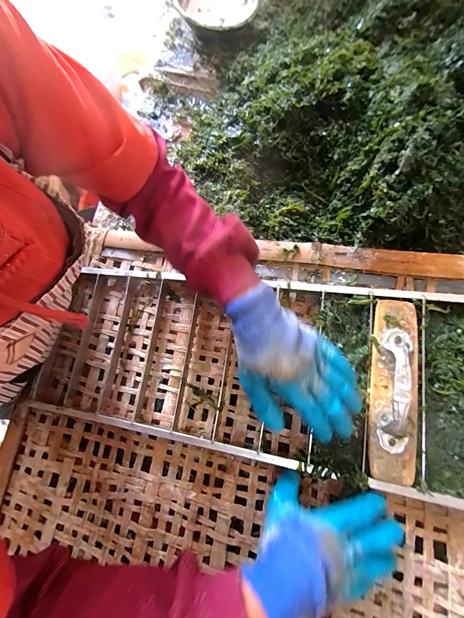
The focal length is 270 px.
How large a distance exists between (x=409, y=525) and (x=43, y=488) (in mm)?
521

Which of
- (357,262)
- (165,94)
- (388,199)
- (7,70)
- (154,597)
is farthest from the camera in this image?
(165,94)

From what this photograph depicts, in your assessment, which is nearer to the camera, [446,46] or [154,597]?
[154,597]

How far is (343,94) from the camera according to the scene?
1.598 ft

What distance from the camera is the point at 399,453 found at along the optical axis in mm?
316

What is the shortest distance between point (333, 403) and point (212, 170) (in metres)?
0.511

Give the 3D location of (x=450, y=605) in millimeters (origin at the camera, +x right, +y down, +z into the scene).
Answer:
(237, 322, 297)

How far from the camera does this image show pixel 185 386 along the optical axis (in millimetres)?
422

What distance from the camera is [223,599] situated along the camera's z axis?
23.4 centimetres

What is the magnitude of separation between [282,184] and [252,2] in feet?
1.622

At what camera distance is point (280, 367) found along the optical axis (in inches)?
10.92

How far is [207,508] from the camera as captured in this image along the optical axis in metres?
0.374

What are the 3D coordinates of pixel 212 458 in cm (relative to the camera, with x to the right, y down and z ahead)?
(-2.7, 21.5, 39.1)

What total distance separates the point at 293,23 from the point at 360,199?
567mm

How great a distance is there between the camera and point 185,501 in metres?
0.384

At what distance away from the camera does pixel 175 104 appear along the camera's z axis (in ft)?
2.172

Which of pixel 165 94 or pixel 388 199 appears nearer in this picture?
pixel 388 199

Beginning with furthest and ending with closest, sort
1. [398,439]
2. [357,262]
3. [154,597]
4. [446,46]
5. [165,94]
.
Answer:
1. [165,94]
2. [446,46]
3. [357,262]
4. [398,439]
5. [154,597]

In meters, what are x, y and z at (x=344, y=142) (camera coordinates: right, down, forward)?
(0.205, -0.303, 0.499)

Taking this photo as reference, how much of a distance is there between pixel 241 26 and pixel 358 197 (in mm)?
538

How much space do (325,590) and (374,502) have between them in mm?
107

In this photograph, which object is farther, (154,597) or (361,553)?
(361,553)

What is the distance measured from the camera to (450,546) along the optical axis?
31.1cm
